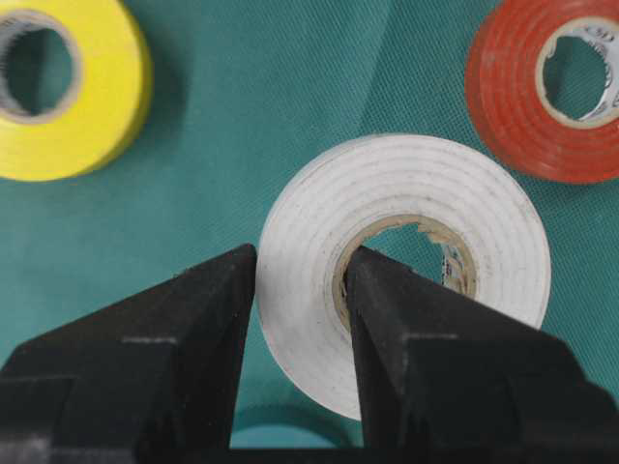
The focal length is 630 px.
(1) Give the depth of the white tape roll at pixel (405, 192) relative to the camera. Give it in cm.
Solution: 15 cm.
(2) Identify whichever of point (452, 441) and point (384, 164) lies farther from the camera.
Solution: Point (384, 164).
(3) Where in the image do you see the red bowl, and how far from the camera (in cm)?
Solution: Not visible.
